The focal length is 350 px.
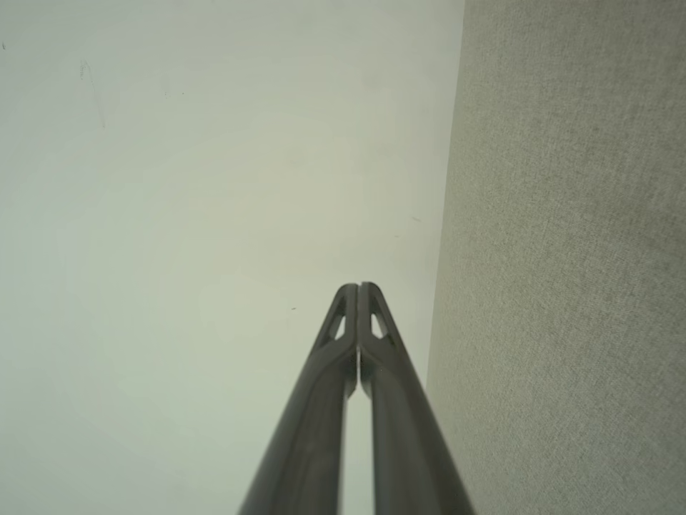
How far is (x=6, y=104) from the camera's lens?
0.374 m

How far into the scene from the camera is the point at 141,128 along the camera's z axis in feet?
1.239

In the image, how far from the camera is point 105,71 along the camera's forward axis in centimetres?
36.9

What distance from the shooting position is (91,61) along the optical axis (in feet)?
1.195
